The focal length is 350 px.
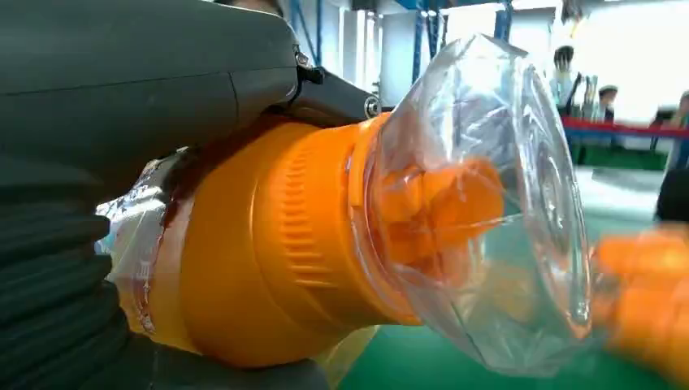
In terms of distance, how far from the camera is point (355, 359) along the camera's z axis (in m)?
0.243

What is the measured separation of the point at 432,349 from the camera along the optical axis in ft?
0.826

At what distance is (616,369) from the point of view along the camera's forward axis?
0.228 m

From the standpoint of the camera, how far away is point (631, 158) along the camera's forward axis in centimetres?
182.0
